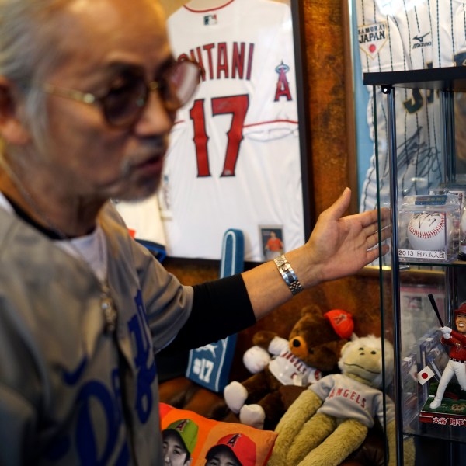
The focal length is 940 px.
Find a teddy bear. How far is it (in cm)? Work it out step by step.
Position in the image: (287, 363)
Edges: (236, 413), (345, 311)
Size in pixels = √((345 − 236)² + (413 − 311)²) = 149 px
Real size ≈ 32.5 cm
Distance from the camera = focal length × real size / size in pixels = 940 × 32.5 / 149 = 205.0 cm
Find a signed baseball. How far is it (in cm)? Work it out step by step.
Position in the image: (429, 231)
Edges: (408, 235), (450, 227)
Size in pixels = √((450 − 408)² + (235 − 227)²) = 43 px
Real size ≈ 7.2 cm
Distance from the camera = focal length × real size / size in pixels = 940 × 7.2 / 43 = 157.4 cm
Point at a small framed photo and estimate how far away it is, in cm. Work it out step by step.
Position in the image: (272, 241)
Edges: (271, 225), (272, 259)
Size in pixels = √((272 − 271)² + (259 − 225)²) = 34 px
Real size ≈ 7.7 cm
Distance from the camera = focal length × real size / size in pixels = 940 × 7.7 / 34 = 212.9 cm
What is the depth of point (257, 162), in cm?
215.8
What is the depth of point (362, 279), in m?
2.060
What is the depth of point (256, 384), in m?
2.083
